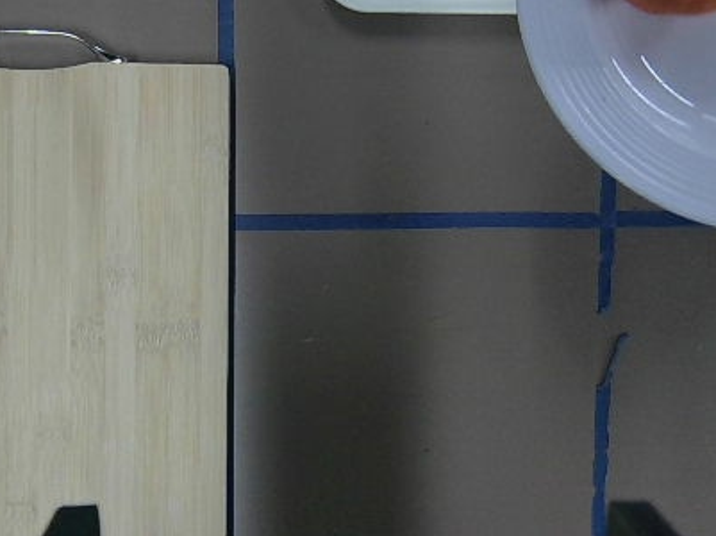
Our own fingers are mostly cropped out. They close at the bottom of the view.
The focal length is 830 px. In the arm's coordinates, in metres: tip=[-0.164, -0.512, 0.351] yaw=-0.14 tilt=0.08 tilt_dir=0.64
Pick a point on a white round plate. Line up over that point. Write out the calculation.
White round plate: pixel (715, 113)
Spot straight below the gripper: (270, 291)
Gap right in the image ≈ 0.210 m
Gap up in the image ≈ 0.097 m
Image right, in the arm's axes = (cos(yaw), sin(yaw)) = (cos(-0.14), sin(-0.14)) = (0.990, -0.140)
Image up, in the arm's axes = (-sin(yaw), cos(yaw)) = (0.140, 0.990)
Move = gap right × image right + gap up × image up = 0.210 × (0.990, -0.140) + 0.097 × (0.140, 0.990) = (0.221, 0.067) m
Target = tip + move = (-0.164, -0.512) + (0.221, 0.067) = (0.057, -0.445) m
Length of the move = √(0.221² + 0.067²) = 0.231 m
Lined up before moving (within 0.02 m)? 0.231 ≥ 0.02, so no
